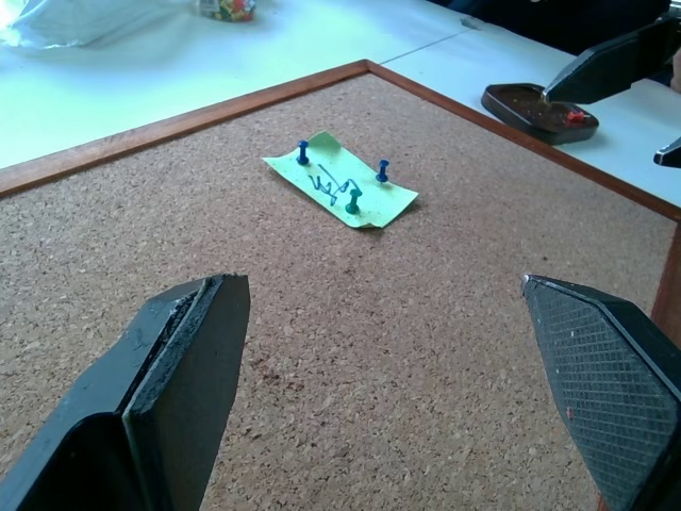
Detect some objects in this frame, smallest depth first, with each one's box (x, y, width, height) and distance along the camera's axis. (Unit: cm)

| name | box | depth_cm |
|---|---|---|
| cork board | [0, 75, 676, 436] | 16.3 |
| green sticky note | [264, 132, 154, 96] | 25.0 |
| dark brown tray | [482, 83, 117, 62] | 36.6 |
| red push pin | [567, 111, 18, 11] | 37.3 |

